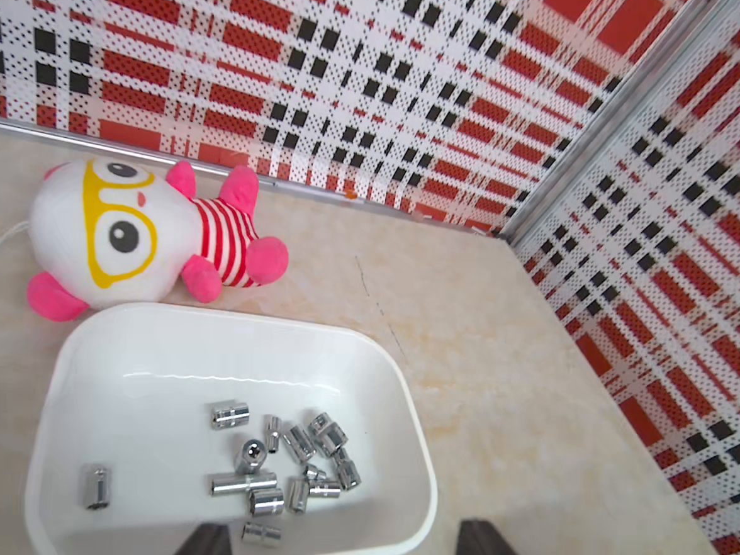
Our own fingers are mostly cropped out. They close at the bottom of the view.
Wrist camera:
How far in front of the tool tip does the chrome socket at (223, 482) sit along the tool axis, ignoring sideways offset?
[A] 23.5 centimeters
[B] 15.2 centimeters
[B]
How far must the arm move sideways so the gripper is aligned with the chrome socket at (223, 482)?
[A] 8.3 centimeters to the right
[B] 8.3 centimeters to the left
[B]
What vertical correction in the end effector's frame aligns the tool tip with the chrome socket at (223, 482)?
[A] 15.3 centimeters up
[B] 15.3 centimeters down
[B]
